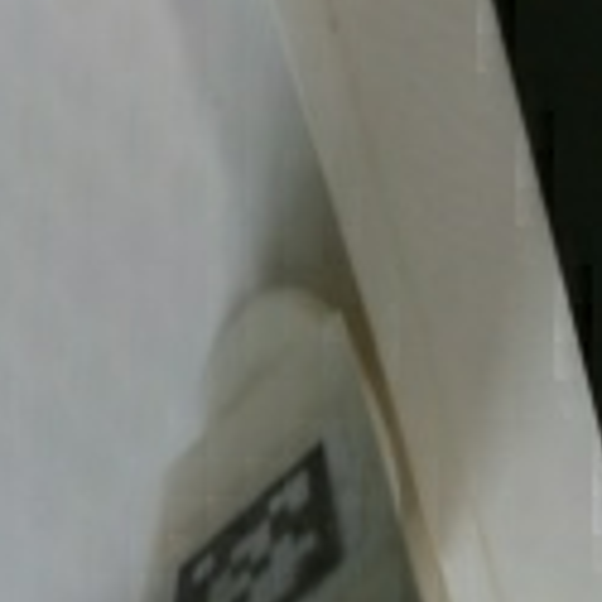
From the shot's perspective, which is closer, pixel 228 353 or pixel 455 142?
pixel 455 142

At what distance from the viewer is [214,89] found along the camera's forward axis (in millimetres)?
134

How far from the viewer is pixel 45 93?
13.2cm

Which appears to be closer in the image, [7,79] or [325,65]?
[325,65]

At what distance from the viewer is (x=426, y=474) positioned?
118mm

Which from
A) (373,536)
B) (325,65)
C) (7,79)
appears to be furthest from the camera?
(7,79)

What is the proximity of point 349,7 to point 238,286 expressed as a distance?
41mm

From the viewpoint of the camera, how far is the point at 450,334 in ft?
0.380

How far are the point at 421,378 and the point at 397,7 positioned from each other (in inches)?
1.23

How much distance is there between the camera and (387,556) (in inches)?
2.74

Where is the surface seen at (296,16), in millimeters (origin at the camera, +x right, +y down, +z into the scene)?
(-1, -23, 109)

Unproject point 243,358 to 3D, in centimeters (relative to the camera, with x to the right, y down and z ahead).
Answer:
(-1.0, 0.6, 13.3)

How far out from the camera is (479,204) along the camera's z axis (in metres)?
0.114

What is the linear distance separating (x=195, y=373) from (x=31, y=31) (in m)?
0.043

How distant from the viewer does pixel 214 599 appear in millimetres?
83

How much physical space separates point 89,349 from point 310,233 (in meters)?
0.042

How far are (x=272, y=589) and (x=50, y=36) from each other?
7.9 cm

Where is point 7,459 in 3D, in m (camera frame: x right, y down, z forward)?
(-0.054, 0.016, 0.139)

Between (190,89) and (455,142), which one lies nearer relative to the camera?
(455,142)

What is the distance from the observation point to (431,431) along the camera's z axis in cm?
11.8

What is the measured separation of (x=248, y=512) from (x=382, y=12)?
4.5 cm

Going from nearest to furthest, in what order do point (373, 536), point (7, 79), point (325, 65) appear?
1. point (373, 536)
2. point (325, 65)
3. point (7, 79)

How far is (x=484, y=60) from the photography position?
0.111m
